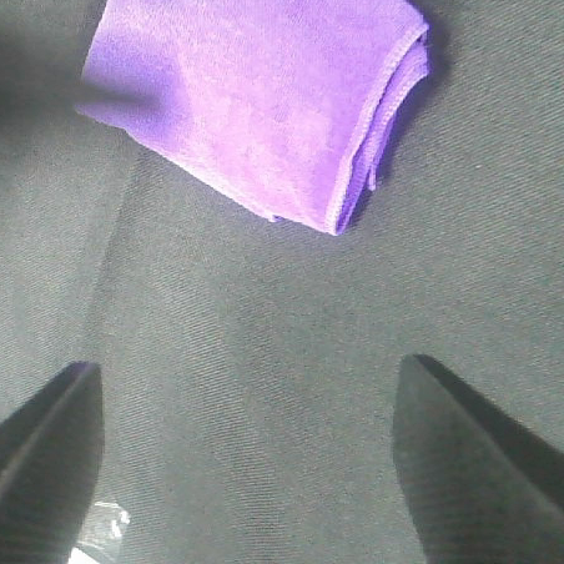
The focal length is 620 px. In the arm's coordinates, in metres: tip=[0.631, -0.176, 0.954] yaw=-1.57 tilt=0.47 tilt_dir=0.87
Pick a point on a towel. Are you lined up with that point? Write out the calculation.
Towel: pixel (273, 71)
Where the gripper would land: (385, 278)
Gap right in the picture ≈ -0.055 m
Gap up in the picture ≈ 0.104 m
Picture right, in the arm's axes = (cos(yaw), sin(yaw)) = (cos(-1.57), sin(-1.57)) = (0.001, -1.000)
Picture up, in the arm's axes = (-sin(yaw), cos(yaw)) = (1.000, 0.001)
Move = gap right × picture right + gap up × picture up = -0.055 × (0.001, -1.000) + 0.104 × (1.000, 0.001) = (0.104, 0.055) m
Target = tip + move = (0.631, -0.176) + (0.104, 0.055) = (0.735, -0.121) m
Length of the move = √(0.104² + 0.055²) = 0.118 m
Lined up (within 0.02 m)? 0.118 ≥ 0.02, so no
